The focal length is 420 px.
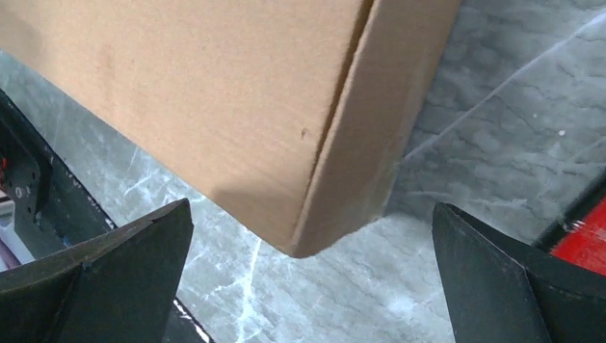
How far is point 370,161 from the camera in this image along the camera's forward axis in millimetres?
148

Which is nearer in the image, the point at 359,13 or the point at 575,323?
the point at 575,323

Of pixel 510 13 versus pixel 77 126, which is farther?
pixel 77 126

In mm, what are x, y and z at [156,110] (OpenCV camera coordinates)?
(-57, -24, 166)

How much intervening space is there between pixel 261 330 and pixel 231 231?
0.061m

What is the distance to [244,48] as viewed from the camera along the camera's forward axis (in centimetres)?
13.2

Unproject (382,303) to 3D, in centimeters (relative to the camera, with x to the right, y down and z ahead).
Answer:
(3.8, 6.2, 19.5)

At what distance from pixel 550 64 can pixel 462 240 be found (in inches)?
2.82

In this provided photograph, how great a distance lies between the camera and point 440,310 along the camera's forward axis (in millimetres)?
177

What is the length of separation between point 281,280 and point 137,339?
0.125 metres

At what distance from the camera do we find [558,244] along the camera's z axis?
12.7 cm

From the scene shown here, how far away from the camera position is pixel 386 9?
10.9 centimetres

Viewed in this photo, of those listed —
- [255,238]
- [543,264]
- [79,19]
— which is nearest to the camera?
[543,264]

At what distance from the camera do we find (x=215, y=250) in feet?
0.861

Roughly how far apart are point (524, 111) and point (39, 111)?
1.279 feet

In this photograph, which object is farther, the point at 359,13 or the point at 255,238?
the point at 255,238

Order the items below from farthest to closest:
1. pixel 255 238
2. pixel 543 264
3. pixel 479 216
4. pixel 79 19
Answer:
pixel 255 238 > pixel 79 19 > pixel 479 216 > pixel 543 264

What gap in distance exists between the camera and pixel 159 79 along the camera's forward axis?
0.530 feet

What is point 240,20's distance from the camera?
131 mm

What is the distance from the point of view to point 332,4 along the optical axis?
0.360ft

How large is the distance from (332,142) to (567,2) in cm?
9.1

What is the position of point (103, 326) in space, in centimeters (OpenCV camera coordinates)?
(-4.4, 3.4, 9.6)

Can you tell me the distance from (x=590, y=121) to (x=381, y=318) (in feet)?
0.401
